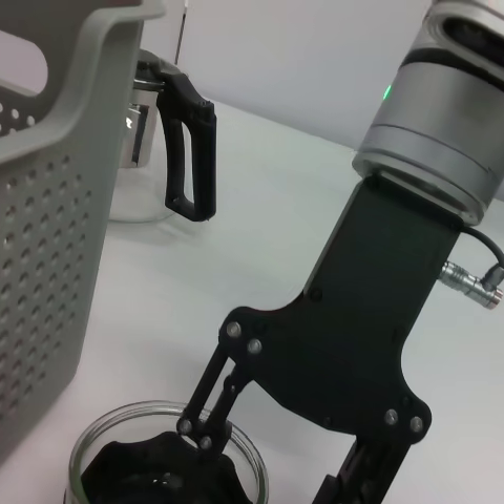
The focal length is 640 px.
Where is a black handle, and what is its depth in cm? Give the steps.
Location: (180, 102)
Opposite edges: (186, 76), (186, 217)
Apparent size = 217 - 76 = 141 px
Actual size ~ 10.6 cm
Distance = focal length * actual size / apparent size = 640 * 10.6 / 141 = 48.1 cm
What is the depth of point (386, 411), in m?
0.231
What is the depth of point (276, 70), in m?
0.861
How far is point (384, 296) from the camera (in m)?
0.231
